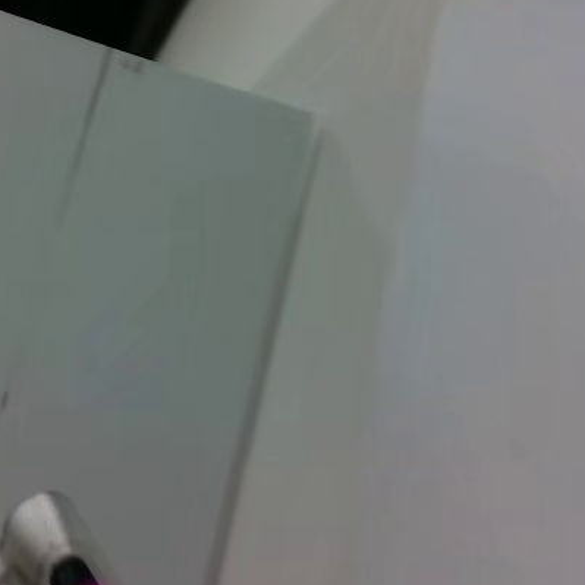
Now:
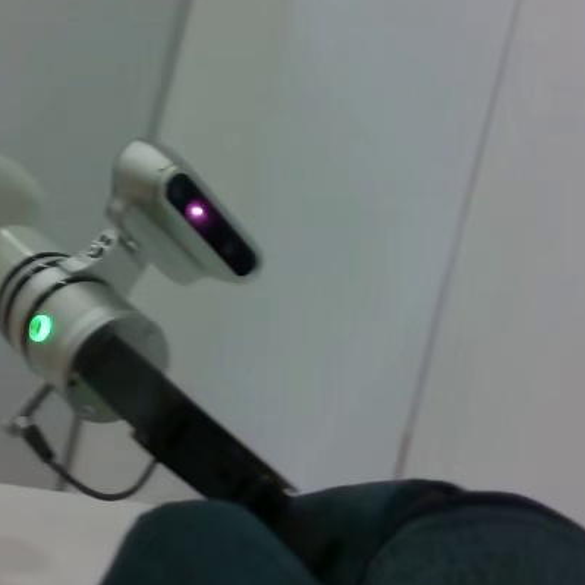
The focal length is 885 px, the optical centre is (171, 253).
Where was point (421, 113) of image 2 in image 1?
[552, 480]
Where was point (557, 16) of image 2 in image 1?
out of view
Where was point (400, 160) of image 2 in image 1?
[534, 541]
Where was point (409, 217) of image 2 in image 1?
out of view
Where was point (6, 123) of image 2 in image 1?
[80, 458]
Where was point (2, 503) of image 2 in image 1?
out of view
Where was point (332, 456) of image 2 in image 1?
out of view
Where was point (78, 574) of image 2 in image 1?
out of view
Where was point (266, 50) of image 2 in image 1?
[355, 383]
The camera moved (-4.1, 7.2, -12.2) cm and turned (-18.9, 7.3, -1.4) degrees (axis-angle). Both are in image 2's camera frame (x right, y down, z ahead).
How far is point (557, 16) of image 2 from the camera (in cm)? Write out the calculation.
Same point in image 1: out of view, so can't triangulate
Depth ≈ 66.7 cm
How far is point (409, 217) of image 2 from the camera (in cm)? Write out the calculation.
Same point in image 1: out of view, so can't triangulate
Depth ≈ 76.9 cm
